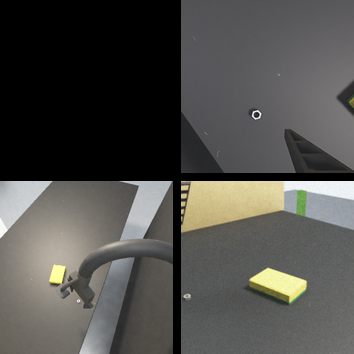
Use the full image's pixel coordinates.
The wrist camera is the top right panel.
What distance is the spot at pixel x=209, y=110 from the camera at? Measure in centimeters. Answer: roughly 28 centimeters
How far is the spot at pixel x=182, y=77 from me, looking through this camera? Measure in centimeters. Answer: roughly 27 centimeters
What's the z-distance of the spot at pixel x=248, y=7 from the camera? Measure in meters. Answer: roughly 0.27 meters
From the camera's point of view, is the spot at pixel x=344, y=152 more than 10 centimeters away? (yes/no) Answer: yes
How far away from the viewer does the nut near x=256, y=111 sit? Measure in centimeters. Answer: roughly 28 centimeters
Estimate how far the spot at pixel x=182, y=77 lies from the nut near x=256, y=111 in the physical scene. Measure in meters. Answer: roughly 0.12 meters
